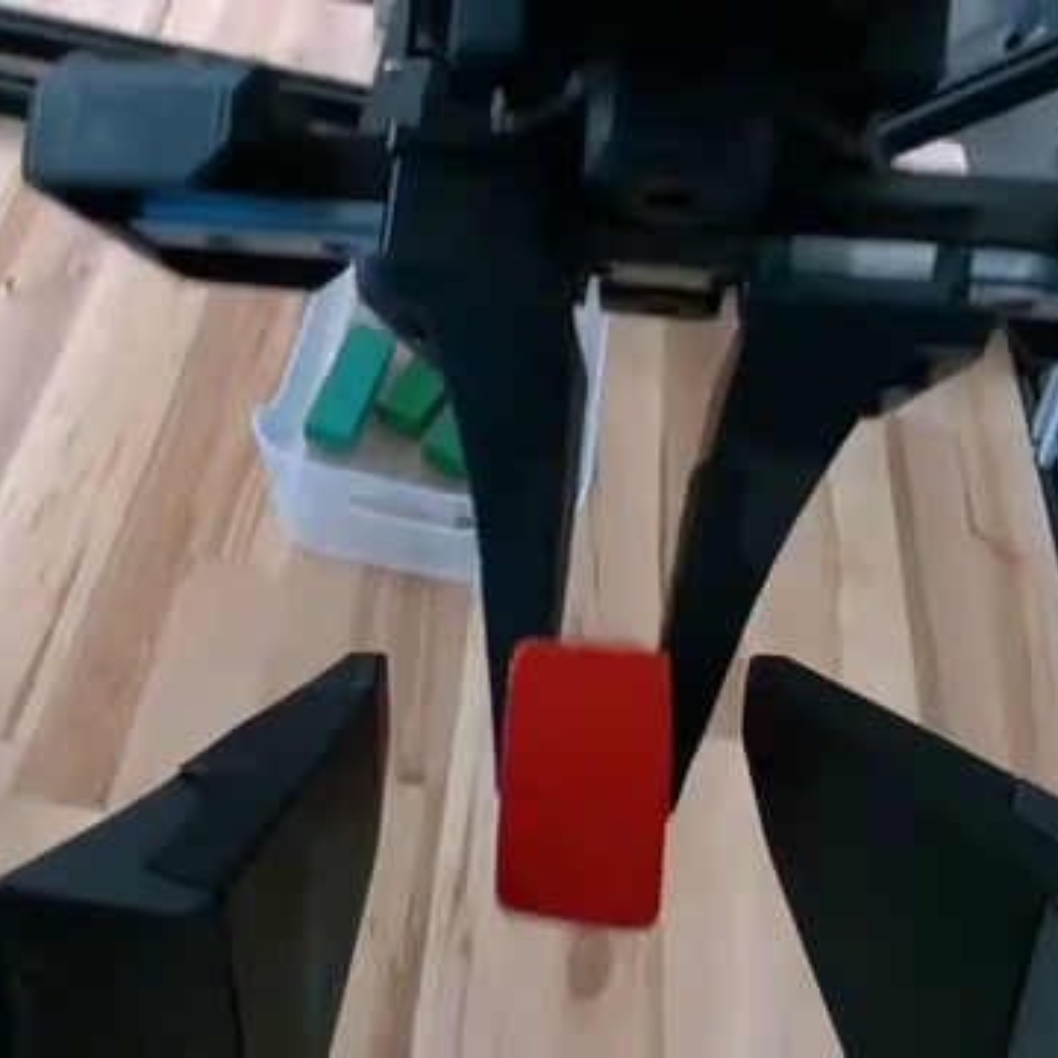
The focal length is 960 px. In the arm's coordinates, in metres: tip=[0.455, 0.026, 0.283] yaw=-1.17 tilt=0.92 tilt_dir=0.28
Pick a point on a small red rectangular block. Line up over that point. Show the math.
Small red rectangular block: at (592, 692)
Where the gripper would land: (550, 763)
Gap right in the picture ≈ 0.006 m
Gap up in the picture ≈ 0.008 m
Picture right, in the arm's axes = (cos(yaw), sin(yaw)) = (cos(-1.17), sin(-1.17)) = (0.390, -0.921)
Picture up, in the arm's axes = (-sin(yaw), cos(yaw)) = (0.921, 0.390)
Move = gap right · picture right + gap up · picture up = 0.006 · (0.390, -0.921) + 0.008 · (0.921, 0.390) = (0.010, -0.002) m
New position = tip + move = (0.455, 0.026) + (0.010, -0.002) = (0.465, 0.024) m
Distance to move = √(0.010² + (-0.002)²) = 0.010 m
Lined up to begin with (within 0.02 m)? 0.010 < 0.02, so yes
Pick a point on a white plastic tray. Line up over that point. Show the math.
White plastic tray: at (368, 509)
Where the gripper would land: (550, 763)
Gap right in the picture ≈ -0.028 m
Gap up in the picture ≈ 0.182 m
Picture right, in the arm's axes = (cos(yaw), sin(yaw)) = (cos(-1.17), sin(-1.17)) = (0.390, -0.921)
Picture up, in the arm's axes = (-sin(yaw), cos(yaw)) = (0.921, 0.390)
Move = gap right · picture right + gap up · picture up = -0.028 · (0.390, -0.921) + 0.182 · (0.921, 0.390) = (0.157, 0.097) m
New position = tip + move = (0.455, 0.026) + (0.157, 0.097) = (0.612, 0.123) m
Distance to move = √(0.157² + 0.097²) = 0.185 m
Lined up to begin with (within 0.02 m)? 0.185 ≥ 0.02, so no
